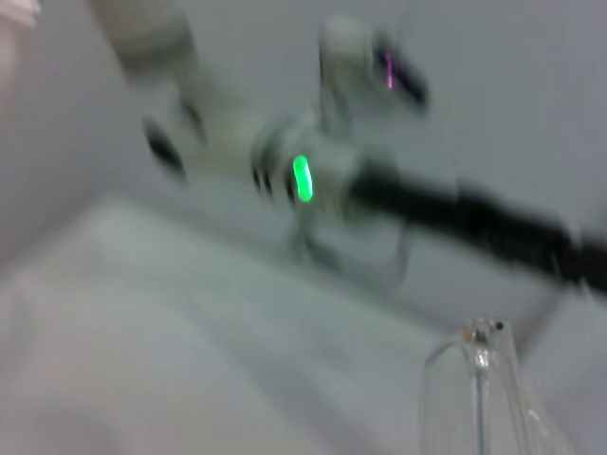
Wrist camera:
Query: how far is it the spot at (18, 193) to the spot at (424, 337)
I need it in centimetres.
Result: Around 55 centimetres, point to point.
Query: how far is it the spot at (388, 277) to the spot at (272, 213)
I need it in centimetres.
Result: Around 18 centimetres, point to point.
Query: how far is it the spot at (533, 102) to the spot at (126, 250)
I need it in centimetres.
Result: Around 50 centimetres, point to point.
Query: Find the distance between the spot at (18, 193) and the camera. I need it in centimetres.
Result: 71 centimetres or so.
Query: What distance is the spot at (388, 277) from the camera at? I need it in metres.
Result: Roughly 0.76 metres from the viewpoint.
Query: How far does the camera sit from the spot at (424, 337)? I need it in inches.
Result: 30 inches, roughly.
